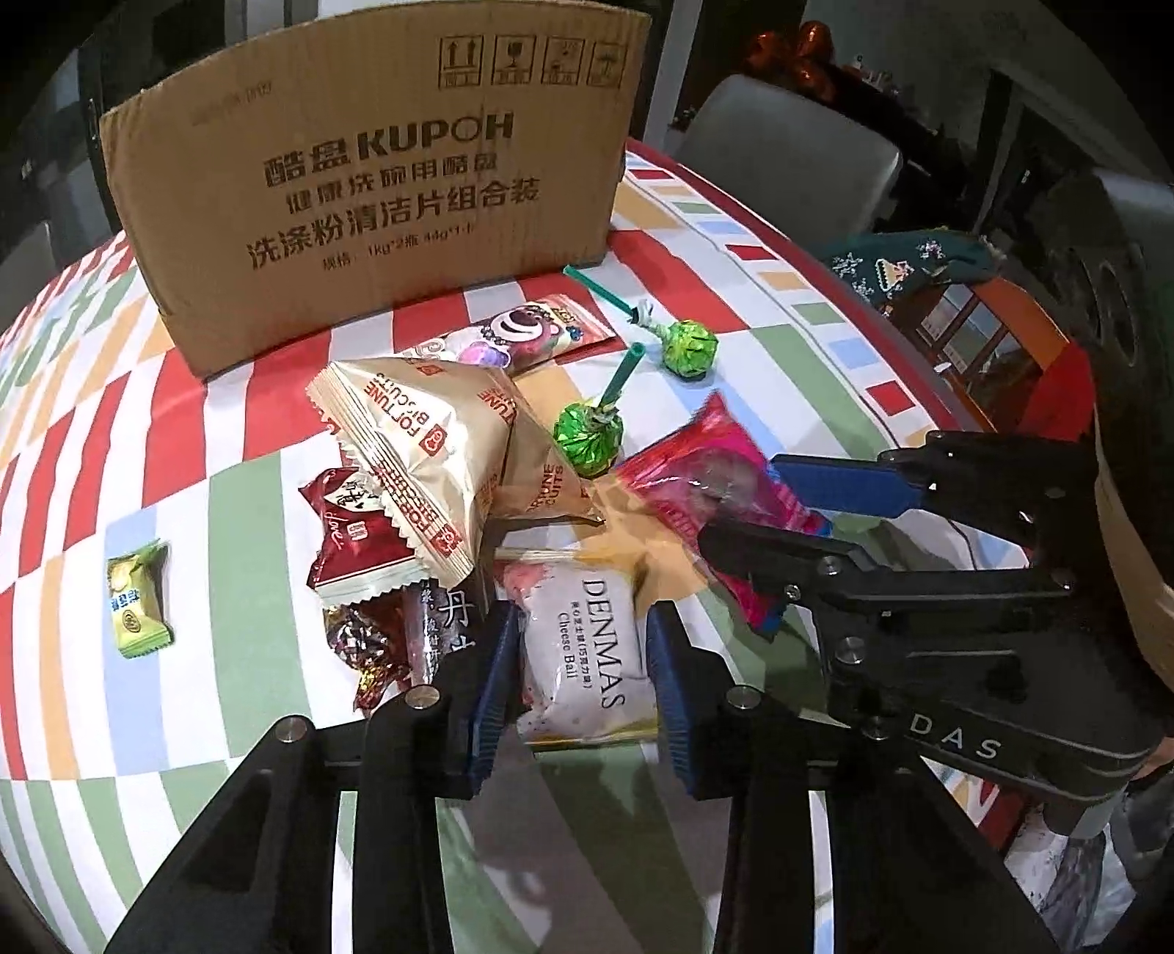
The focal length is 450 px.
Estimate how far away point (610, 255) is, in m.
0.245
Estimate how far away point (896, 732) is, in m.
0.059
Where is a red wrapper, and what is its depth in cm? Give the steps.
Position in the image: (703, 472)
Edge pixels: (679, 535), (766, 461)
Apparent size = √((766 - 679)² + (535 - 461)²) = 114 px
Physical size ≈ 3.6 cm
Distance from the camera = focal length · physical size / apparent size = 450 · 3.6 / 114 = 14.2 cm
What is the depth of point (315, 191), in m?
0.122
